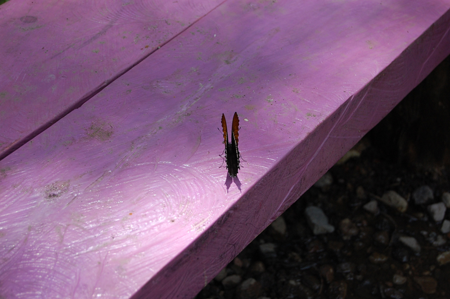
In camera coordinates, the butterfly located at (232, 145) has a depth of 14.6 inches.
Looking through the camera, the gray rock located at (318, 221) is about 24.6 inches away.
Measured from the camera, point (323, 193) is 26.3 inches away.
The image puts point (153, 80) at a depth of 17.6 inches.
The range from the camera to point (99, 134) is 16.2 inches.
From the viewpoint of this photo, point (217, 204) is 14.8 inches away.
